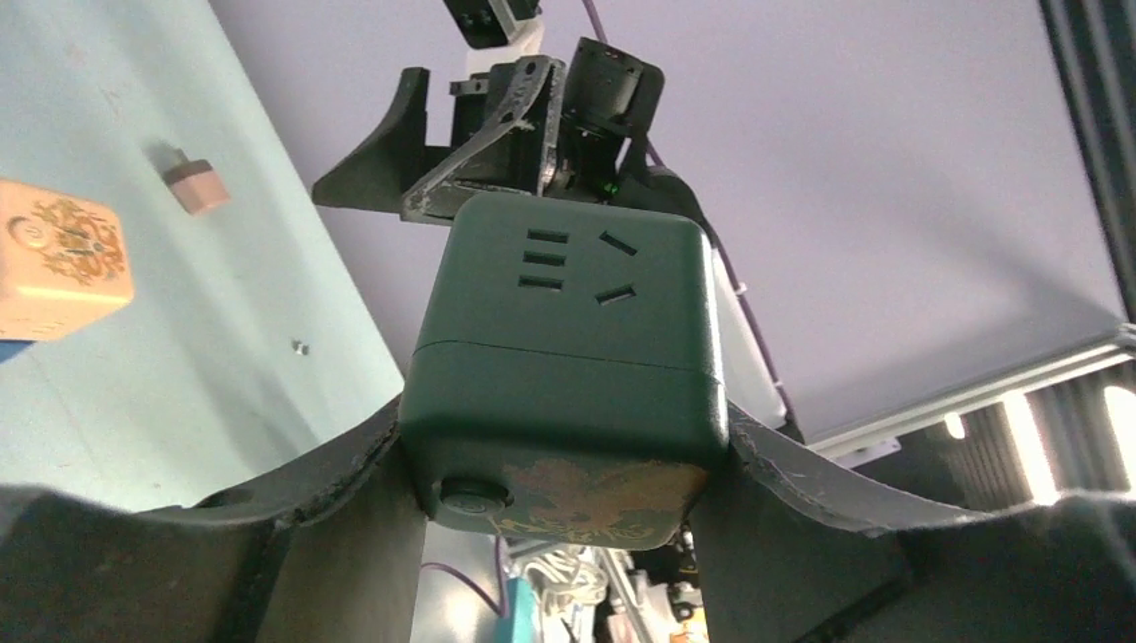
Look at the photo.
(1) If an object at the centre and the tan cube located at (64,261) were listed from left to right, would the tan cube located at (64,261) be listed before or after the centre object?
Solution: before
(2) If I'm looking into the lens and want the dark green plug cube located at (561,411) moved next to the tan cube located at (64,261), do I move it to my left or right?
Solution: right
(3) With view-space z negative in front of the camera, would the dark green plug cube located at (561,411) or the tan cube located at (64,261) have a z of greater magnitude? Answer the dark green plug cube located at (561,411) or the tan cube located at (64,261).
Solution: the tan cube
(4) Moving the dark green plug cube located at (561,411) and the tan cube located at (64,261) only sideways so that one eclipses the other as seen from the camera, which does the eclipsing, the dark green plug cube located at (561,411) or the tan cube located at (64,261)?
Solution: the dark green plug cube
